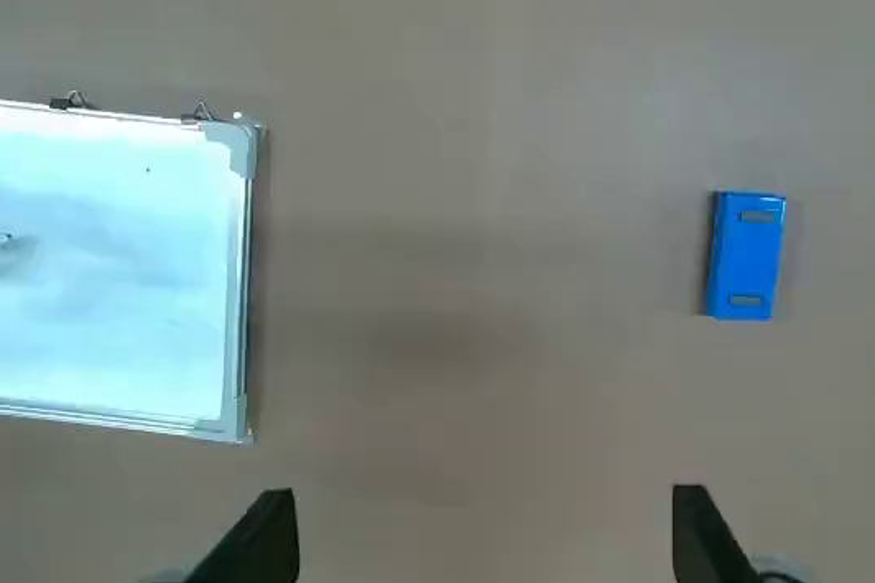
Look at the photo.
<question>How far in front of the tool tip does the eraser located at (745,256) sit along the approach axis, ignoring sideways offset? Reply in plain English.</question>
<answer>Still 38.6 centimeters.</answer>
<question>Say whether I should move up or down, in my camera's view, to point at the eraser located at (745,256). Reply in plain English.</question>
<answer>Up.</answer>
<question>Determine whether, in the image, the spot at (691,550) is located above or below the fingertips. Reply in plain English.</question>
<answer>The spot at (691,550) appears below the fingertips in the image.</answer>
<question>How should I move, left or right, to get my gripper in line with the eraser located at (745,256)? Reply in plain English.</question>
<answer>Right for the eraser located at (745,256).</answer>
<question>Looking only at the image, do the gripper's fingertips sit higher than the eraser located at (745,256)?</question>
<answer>No.</answer>
